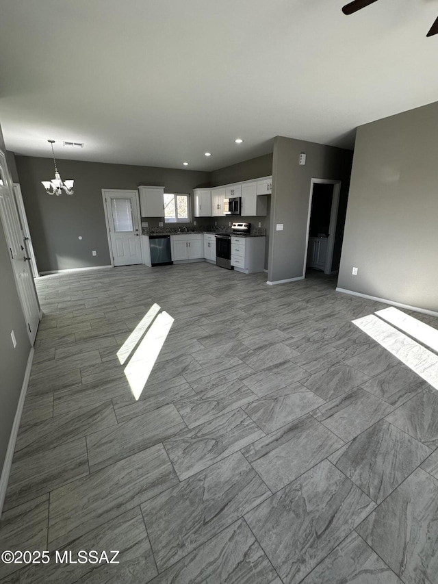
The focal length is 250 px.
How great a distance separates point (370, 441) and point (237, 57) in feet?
10.9

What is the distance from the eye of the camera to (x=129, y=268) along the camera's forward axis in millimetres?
7270

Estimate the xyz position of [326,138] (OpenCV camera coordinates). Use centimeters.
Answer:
(201, -288, 474)

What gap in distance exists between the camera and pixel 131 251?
7.57 metres

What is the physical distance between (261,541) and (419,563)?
676mm

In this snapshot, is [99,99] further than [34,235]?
No

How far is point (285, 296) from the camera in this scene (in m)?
4.60

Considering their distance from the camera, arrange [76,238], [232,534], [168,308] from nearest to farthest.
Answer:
[232,534] → [168,308] → [76,238]

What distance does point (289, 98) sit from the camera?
3102 mm

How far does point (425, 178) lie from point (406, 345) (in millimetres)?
2400

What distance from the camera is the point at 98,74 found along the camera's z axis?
8.36ft

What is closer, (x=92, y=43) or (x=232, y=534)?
(x=232, y=534)

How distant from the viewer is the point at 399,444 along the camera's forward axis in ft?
5.47

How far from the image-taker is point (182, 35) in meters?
2.02

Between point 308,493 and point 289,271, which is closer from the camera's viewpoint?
point 308,493

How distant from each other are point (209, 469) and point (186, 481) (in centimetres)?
15

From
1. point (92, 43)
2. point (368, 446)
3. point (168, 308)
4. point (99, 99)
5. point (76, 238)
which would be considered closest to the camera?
point (368, 446)

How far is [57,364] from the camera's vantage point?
262cm

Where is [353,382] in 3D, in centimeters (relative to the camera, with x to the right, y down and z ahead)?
(122, 82, 229)

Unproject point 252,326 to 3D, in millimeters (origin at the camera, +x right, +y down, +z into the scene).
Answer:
(461, 465, 3438)

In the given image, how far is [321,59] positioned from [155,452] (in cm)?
356

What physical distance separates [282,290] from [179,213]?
15.3 ft

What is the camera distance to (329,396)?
6.93 feet
